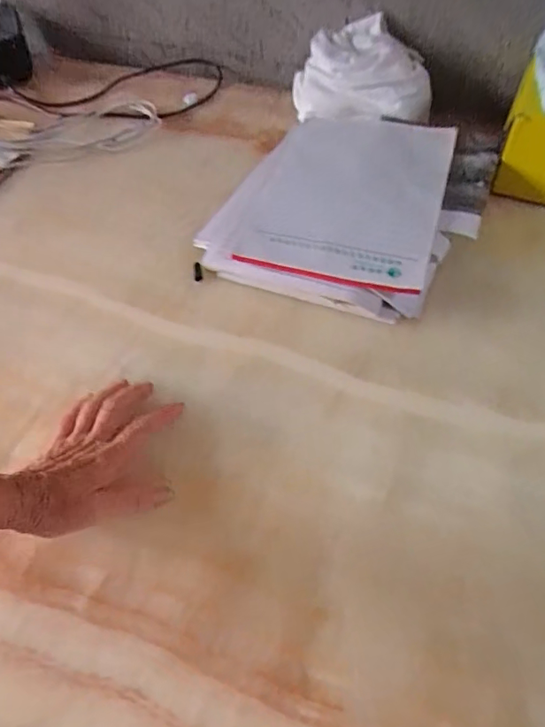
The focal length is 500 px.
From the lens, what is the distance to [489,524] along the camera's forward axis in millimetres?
386

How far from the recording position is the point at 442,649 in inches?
13.26

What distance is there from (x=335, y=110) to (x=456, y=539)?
0.554 metres

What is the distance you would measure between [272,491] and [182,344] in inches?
6.94

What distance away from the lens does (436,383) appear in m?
0.459

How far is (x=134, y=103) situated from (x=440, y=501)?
2.257 feet

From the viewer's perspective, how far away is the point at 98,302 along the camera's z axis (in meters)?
0.524

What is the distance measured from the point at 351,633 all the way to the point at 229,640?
84mm

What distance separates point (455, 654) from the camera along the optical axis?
0.335 metres

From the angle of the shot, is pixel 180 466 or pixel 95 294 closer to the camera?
pixel 180 466

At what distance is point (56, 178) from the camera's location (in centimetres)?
66.8

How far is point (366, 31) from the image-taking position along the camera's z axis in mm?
679

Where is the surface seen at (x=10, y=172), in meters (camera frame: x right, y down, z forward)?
(-0.350, -0.256, 0.674)

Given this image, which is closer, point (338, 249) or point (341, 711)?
point (341, 711)

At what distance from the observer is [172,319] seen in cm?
51.6

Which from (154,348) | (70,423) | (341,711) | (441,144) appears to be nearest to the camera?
(341,711)

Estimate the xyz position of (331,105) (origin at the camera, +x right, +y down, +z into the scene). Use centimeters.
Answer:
(7.8, -34.1, 66.7)

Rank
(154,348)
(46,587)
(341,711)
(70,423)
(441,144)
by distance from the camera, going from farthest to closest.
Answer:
1. (441,144)
2. (154,348)
3. (70,423)
4. (46,587)
5. (341,711)

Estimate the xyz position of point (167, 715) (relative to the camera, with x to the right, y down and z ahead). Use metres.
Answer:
(-0.067, 0.225, 0.323)

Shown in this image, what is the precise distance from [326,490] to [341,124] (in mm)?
484

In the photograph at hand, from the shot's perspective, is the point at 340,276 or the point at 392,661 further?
the point at 340,276

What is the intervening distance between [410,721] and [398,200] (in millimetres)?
451

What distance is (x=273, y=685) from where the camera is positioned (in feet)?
1.083
